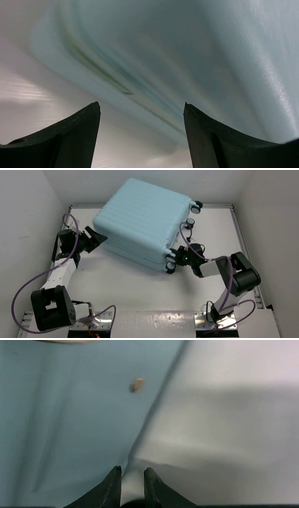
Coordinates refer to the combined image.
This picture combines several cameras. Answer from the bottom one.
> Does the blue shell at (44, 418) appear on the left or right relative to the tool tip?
Left.
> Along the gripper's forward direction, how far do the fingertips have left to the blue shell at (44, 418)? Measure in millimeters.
20 mm.
